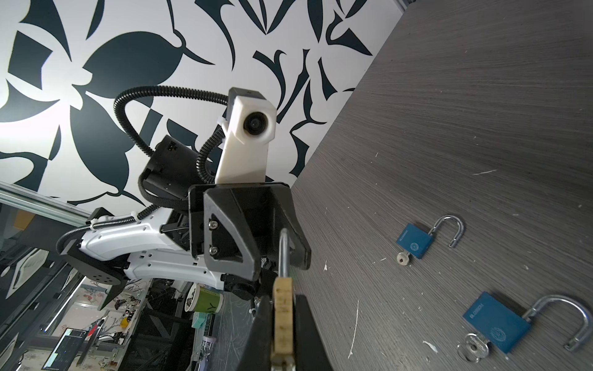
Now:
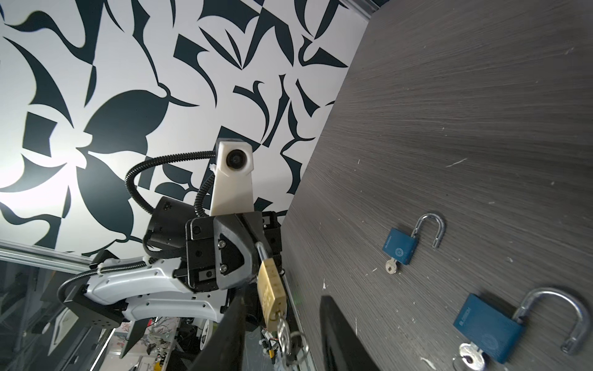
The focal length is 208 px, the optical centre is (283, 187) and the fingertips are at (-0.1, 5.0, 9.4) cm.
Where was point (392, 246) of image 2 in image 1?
[407, 240]
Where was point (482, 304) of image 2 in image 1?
[495, 302]
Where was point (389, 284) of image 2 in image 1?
[398, 274]
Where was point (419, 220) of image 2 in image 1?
[438, 220]
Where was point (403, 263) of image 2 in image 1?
[416, 257]
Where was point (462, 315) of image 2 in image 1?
[473, 309]
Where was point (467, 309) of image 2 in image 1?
[479, 304]
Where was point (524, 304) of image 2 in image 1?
[536, 306]
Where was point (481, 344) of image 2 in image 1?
[489, 335]
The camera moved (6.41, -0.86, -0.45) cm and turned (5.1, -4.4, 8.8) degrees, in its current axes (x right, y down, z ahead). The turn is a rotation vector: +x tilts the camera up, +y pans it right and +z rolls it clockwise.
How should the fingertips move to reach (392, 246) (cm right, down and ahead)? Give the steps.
Same point in image 1: (407, 240)
Lens distortion: small
Corrected for the turn = (407, 240) rotated by (-5.1, 4.4, -8.8) degrees = (442, 241)
Disparity in x = 442 − 392 = 50 px
Pixels from centre = 442 − 283 = 159 px
Depth = (focal length × move right − pixels from centre × move ahead) / disparity = (208 × 6.41 − 159 × (-0.45)) / 50 = (1333.28 − (-71.55)) / 50 = 1404.83 / 50 = 28.1 cm
Right of the camera ≈ 14.9 cm
Down from the camera ≈ 7.4 cm
Offset = (right, down, depth) − fingertips = (14.9, 7.4, 28.1) − (-0.1, 5.0, 9.4) = (15.0, 2.4, 18.7) cm
Is that point where the fingertips would close? no
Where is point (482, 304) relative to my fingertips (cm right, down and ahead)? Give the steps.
Same point in image 1: (495, 302)
Lens distortion: small
Corrected for the turn = (495, 302) rotated by (-5.1, 4.4, -8.8) degrees = (563, 299)
Disparity in x = 563 − 482 = 81 px
Pixels from centre = 563 − 283 = 280 px
Depth = (focal length × move right − pixels from centre × move ahead) / disparity = (208 × 6.41 − 280 × (-0.45)) / 81 = (1333.28 − (-126)) / 81 = 1459.28 / 81 = 18.0 cm
Right of the camera ≈ 17.4 cm
Down from the camera ≈ 9.4 cm
Offset = (right, down, depth) − fingertips = (17.4, 9.4, 18.0) − (-0.1, 5.0, 9.4) = (17.5, 4.4, 8.6) cm
Is that point where the fingertips would close? no
